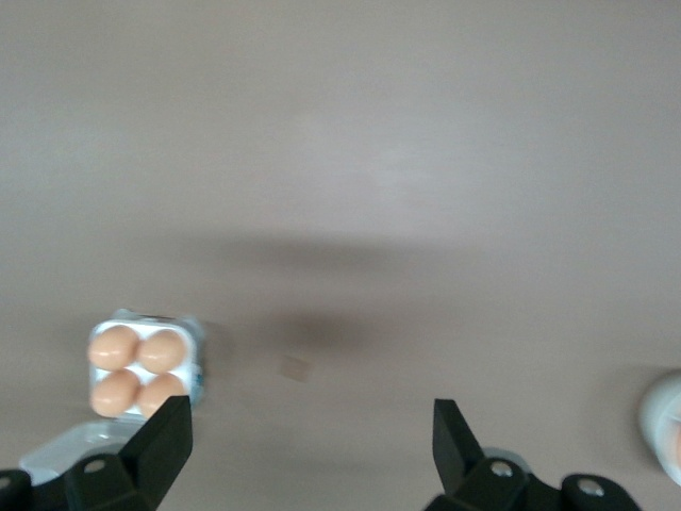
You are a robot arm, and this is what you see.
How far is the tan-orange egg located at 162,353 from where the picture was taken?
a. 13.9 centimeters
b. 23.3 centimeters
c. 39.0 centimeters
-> c
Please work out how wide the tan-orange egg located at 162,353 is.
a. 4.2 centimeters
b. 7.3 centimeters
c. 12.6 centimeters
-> a
